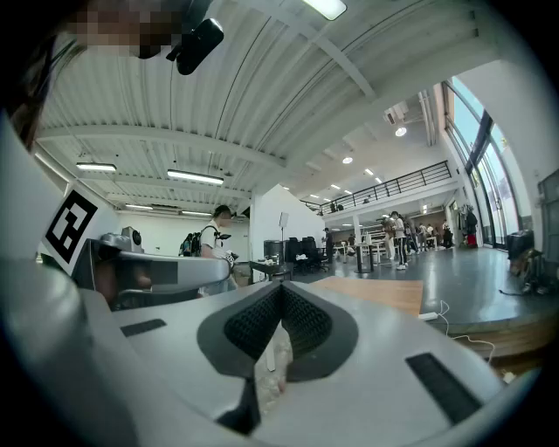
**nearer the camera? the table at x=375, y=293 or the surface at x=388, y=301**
the surface at x=388, y=301

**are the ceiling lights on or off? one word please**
on

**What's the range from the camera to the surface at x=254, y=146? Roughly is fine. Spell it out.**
two hundred eighteen centimetres

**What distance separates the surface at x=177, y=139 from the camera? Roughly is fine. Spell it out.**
one hundred fifty-two centimetres

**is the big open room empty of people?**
no, there are people in it

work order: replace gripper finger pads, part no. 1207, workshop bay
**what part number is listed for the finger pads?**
the part number listed is 1207.

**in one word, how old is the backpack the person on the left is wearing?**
unknown

